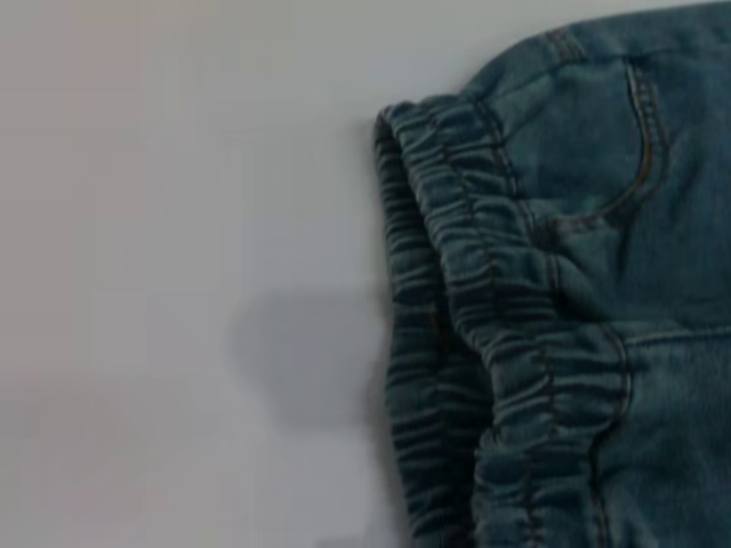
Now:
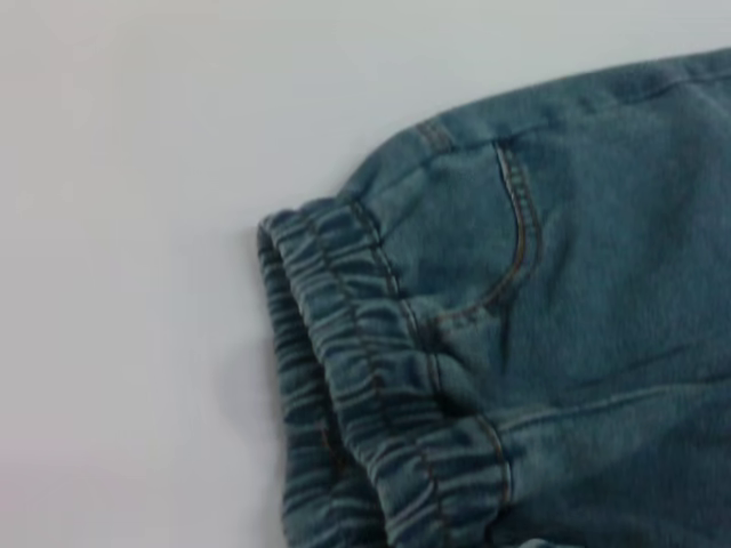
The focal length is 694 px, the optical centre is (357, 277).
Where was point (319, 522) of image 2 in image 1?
[422, 399]
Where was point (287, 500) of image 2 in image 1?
[391, 374]
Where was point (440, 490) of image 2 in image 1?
[555, 384]
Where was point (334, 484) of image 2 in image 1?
[439, 368]
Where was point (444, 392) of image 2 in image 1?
[563, 289]
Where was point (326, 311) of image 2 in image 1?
[443, 200]
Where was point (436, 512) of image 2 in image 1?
[548, 404]
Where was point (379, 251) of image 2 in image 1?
[500, 151]
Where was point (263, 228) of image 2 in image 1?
[383, 118]
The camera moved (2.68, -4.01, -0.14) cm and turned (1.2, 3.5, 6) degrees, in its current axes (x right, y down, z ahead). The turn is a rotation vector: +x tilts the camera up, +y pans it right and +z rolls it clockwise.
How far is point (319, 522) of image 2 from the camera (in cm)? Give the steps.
Match in image 1: (422, 399)
Lens distortion: small
Without the rotation = (422, 399) rotated by (-1.2, -3.5, -6) degrees = (393, 408)
Disparity in y = 408 - 522 = -114 px
Pixels from centre = 408 - 277 = 131 px
Depth = (focal length * move down - pixels from centre * move ahead) / disparity = (694 * (-4.01) - 131 * (-0.14)) / (-114) = (-2782.94 - (-18.34)) / (-114) = -2764.6 / (-114) = 24.3 cm
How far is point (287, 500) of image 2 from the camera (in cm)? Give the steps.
Match in image 1: (391, 374)
Lens distortion: small
Without the rotation = (391, 374) rotated by (-1.2, -3.5, -6) degrees = (359, 387)
Disparity in y = 387 - 500 = -113 px
Pixels from centre = 387 - 277 = 110 px
Depth = (focal length * move down - pixels from centre * move ahead) / disparity = (694 * (-4.01) - 110 * (-0.14)) / (-113) = (-2782.94 - (-15.4)) / (-113) = -2767.54 / (-113) = 24.5 cm
